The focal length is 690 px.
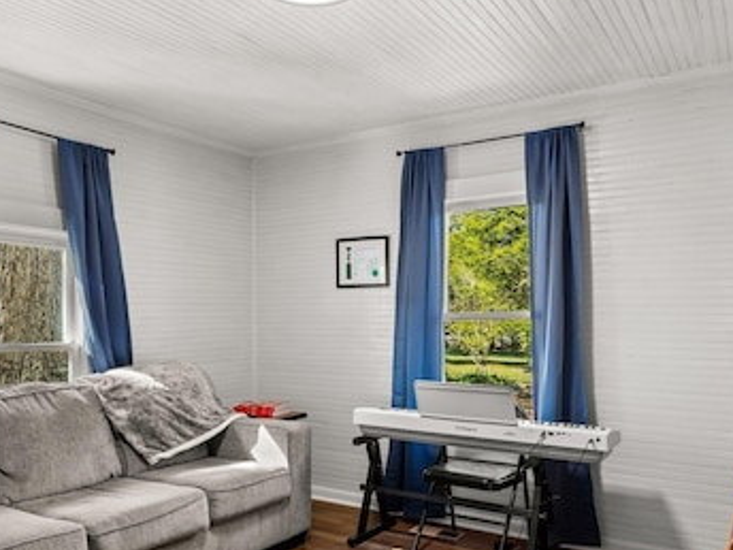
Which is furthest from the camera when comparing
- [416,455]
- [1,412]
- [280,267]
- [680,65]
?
[280,267]

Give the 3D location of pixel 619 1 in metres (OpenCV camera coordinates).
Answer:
(1.03, -1.11, 2.96)

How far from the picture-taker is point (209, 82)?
151 inches

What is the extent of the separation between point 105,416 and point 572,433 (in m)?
2.37

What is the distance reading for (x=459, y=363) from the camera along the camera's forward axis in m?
4.45

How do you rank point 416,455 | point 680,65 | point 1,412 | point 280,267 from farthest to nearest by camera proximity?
point 280,267
point 416,455
point 680,65
point 1,412

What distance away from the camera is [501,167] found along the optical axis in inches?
170

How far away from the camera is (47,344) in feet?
12.7

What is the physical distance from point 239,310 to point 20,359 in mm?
1699

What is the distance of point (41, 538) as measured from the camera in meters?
2.44

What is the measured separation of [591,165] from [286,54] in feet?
5.93

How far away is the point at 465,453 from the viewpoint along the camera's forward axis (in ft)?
12.7

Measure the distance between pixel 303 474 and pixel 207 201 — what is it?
7.02ft

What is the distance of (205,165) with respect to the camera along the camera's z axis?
4.95m

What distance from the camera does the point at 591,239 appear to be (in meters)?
3.97

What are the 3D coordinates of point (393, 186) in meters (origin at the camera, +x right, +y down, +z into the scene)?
(0.17, -0.58, 4.69)

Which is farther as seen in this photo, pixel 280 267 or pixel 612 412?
pixel 280 267

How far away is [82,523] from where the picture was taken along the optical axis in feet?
8.65

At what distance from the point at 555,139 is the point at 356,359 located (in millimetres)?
1901

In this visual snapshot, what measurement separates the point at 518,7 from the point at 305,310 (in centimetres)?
264

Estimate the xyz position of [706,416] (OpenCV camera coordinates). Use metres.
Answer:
(1.77, 0.74, 3.57)

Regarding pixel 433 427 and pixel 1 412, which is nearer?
pixel 1 412

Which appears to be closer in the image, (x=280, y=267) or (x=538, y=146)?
(x=538, y=146)
